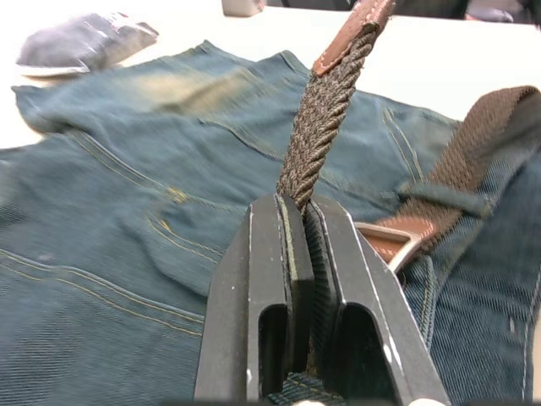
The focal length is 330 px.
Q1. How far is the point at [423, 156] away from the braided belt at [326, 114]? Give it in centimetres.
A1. 20.0 cm

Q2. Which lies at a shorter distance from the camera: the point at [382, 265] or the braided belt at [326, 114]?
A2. the point at [382, 265]

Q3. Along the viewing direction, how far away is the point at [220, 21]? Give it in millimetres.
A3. 676 mm

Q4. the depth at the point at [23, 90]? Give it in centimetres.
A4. 39.5 cm

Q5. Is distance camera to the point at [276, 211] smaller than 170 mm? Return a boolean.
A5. true

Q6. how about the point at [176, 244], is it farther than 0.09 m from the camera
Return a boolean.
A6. true

